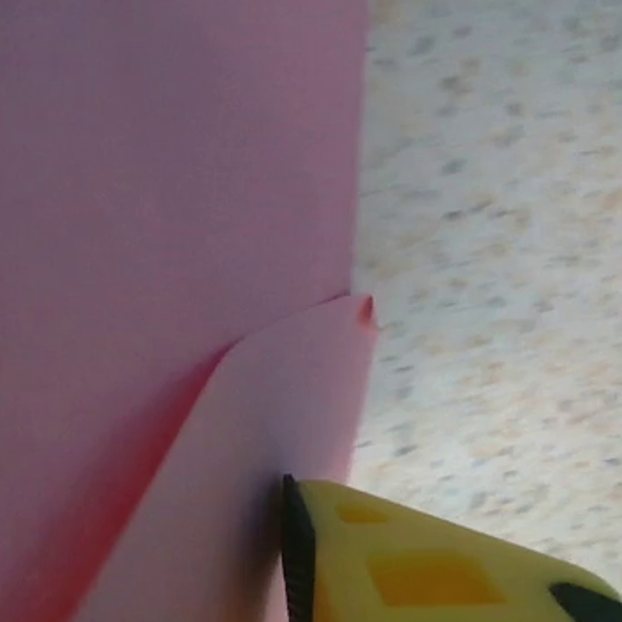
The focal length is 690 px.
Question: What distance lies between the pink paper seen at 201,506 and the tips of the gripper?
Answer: 0.006 m

